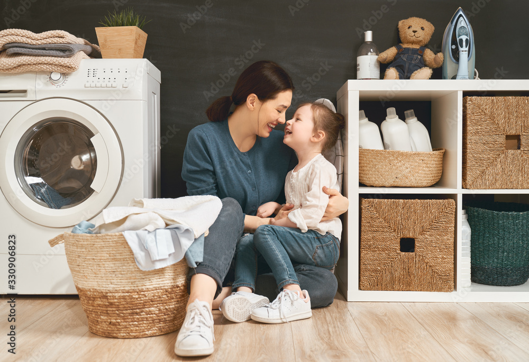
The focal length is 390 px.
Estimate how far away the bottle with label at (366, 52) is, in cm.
175.7
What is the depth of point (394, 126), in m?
1.574
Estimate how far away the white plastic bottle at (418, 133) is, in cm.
159.2
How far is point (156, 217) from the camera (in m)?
1.149
